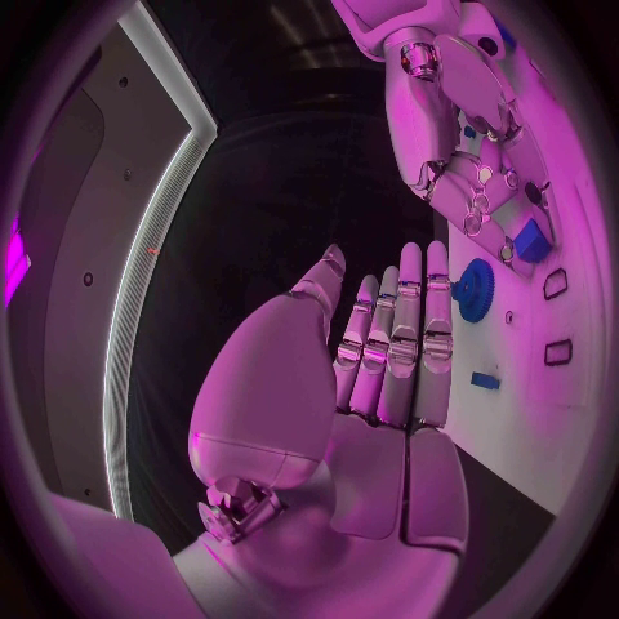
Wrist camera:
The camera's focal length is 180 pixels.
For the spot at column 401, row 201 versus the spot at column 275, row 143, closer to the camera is the spot at column 401, row 201.
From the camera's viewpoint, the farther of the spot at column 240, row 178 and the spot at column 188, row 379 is the spot at column 240, row 178.
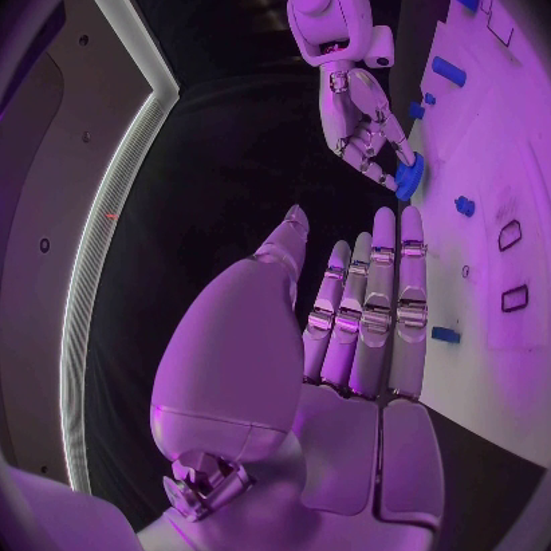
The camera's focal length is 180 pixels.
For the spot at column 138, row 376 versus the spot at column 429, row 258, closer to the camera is the spot at column 429, row 258.
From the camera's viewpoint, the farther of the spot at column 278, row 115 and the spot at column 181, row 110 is the spot at column 181, row 110.
